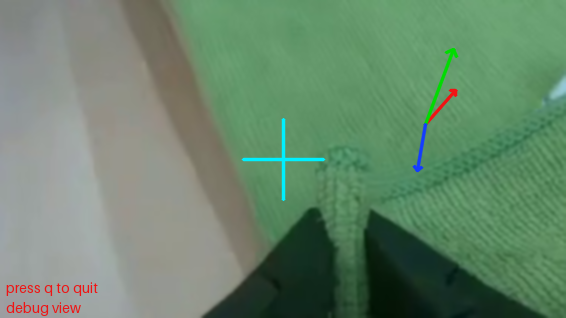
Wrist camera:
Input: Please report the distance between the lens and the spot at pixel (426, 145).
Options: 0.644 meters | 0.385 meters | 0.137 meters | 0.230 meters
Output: 0.137 meters
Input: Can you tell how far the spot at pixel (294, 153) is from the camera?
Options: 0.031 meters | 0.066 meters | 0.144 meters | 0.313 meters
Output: 0.144 meters
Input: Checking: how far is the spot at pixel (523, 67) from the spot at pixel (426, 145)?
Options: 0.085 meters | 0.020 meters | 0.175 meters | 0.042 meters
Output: 0.042 meters
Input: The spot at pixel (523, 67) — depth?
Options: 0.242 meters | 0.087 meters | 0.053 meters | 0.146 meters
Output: 0.146 meters
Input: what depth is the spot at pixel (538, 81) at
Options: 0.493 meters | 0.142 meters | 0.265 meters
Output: 0.142 meters
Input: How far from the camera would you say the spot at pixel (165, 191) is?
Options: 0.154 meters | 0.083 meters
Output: 0.154 meters
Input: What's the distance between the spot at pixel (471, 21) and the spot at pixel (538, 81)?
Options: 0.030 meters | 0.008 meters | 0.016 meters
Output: 0.030 meters
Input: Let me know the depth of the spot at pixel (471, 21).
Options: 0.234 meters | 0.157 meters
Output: 0.157 meters
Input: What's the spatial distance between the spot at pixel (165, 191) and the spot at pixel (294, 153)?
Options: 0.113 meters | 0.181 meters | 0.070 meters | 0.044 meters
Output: 0.044 meters
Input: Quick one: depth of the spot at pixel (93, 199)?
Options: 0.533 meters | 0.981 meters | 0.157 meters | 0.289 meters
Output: 0.157 meters
